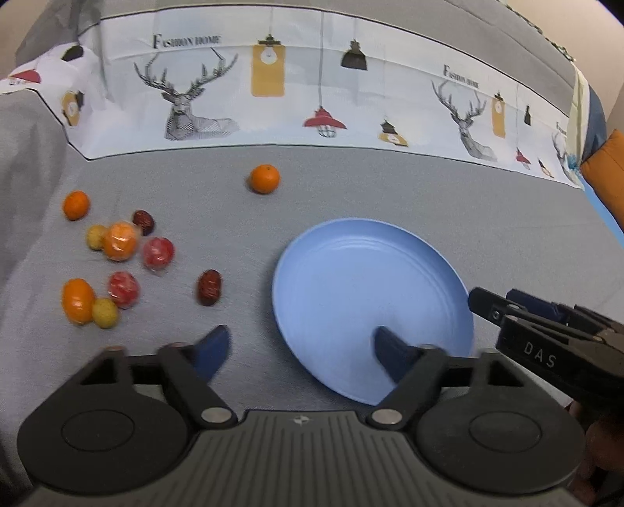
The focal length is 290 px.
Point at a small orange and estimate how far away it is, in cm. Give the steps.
Pixel: (265, 176)
Opposite edges: (259, 193), (269, 164)
Size in pixels = √((269 − 259)² + (193 − 164)²) = 31 px
Actual size ≈ 3.8 cm
Depth = focal length × actual size ÷ size in pixels = 290 × 3.8 ÷ 31 = 35.5 cm
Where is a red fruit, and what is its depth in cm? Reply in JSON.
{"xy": [124, 291], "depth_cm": 21.5}
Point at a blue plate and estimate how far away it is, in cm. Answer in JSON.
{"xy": [350, 277], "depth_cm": 28.8}
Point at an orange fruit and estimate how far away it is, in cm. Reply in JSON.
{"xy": [78, 296], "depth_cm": 19.5}
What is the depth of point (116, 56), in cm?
34.7
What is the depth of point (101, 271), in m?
0.245
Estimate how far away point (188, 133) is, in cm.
41.6
